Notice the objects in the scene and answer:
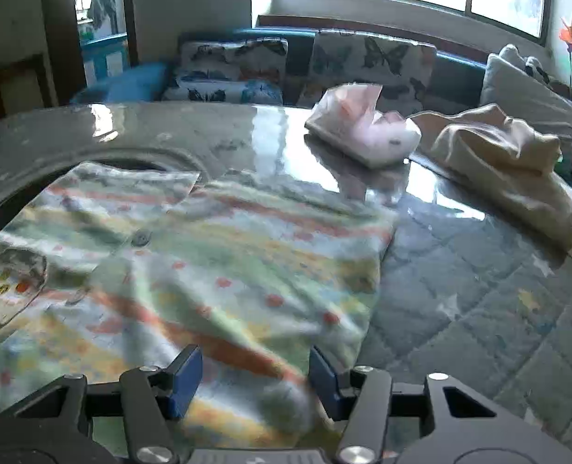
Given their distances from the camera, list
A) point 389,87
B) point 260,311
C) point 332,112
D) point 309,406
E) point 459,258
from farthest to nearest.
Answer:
point 389,87 > point 332,112 > point 459,258 > point 260,311 > point 309,406

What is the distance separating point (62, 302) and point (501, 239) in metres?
0.349

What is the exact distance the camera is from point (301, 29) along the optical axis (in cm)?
167.9

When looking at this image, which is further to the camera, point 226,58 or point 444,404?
point 226,58

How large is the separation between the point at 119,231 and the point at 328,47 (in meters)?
1.640

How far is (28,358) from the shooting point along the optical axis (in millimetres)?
140

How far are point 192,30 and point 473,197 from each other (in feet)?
6.569

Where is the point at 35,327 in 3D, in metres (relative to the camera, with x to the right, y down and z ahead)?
(-0.148, 0.053, 0.159)

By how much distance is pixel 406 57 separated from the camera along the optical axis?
147.5cm

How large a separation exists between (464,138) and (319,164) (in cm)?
17.9

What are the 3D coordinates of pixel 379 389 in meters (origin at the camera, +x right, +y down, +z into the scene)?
(0.024, 0.039, 0.079)

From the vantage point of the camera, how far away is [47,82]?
209.5cm

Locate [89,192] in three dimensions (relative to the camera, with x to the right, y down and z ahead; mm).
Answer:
(-194, -44, 304)

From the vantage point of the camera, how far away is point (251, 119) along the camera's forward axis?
0.467m

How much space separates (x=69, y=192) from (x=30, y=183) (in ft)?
0.293

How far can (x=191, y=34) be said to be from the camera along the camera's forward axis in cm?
172.9

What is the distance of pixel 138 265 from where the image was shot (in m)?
0.215

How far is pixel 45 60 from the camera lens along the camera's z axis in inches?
77.66

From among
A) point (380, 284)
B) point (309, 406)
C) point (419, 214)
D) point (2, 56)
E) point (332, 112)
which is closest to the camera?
point (309, 406)

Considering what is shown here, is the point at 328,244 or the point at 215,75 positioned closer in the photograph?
the point at 328,244

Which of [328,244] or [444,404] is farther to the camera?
[328,244]

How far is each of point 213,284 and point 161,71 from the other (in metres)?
1.809

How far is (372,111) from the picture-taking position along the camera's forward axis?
329 mm
